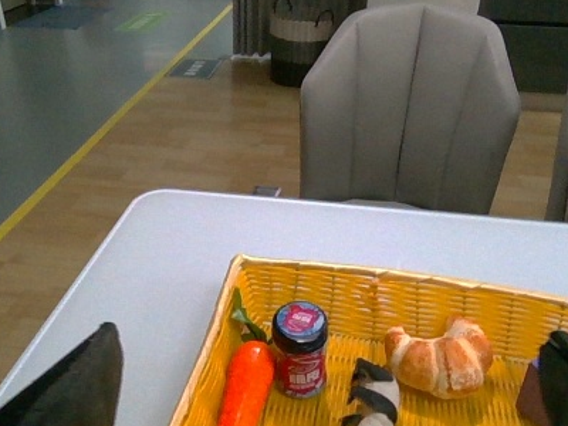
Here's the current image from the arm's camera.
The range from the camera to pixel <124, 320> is 61.8 centimetres.
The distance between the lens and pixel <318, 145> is 105.8 centimetres.
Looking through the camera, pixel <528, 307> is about 55.0 centimetres away.
